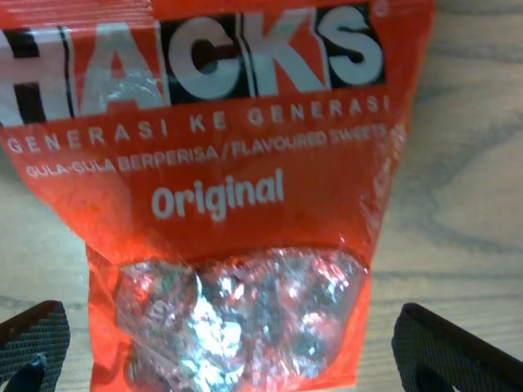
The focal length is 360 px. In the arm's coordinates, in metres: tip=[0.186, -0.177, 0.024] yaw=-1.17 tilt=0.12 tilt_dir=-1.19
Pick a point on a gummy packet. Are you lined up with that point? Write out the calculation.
Gummy packet: pixel (197, 120)
Spot straight below the gripper: (224, 320)
Gap right in the image ≈ -0.005 m
Gap up in the image ≈ 0.054 m
Image right, in the arm's axes = (cos(yaw), sin(yaw)) = (cos(-1.17), sin(-1.17)) = (0.390, -0.921)
Image up, in the arm's axes = (-sin(yaw), cos(yaw)) = (0.921, 0.390)
Move = gap right · image right + gap up · image up = -0.005 · (0.390, -0.921) + 0.054 · (0.921, 0.390) = (0.048, 0.026) m
Target = tip + move = (0.186, -0.177) + (0.048, 0.026) = (0.234, -0.151) m
Distance to move = √(0.048² + 0.026²) = 0.055 m
Lined up (within 0.02 m)? 0.055 ≥ 0.02, so no
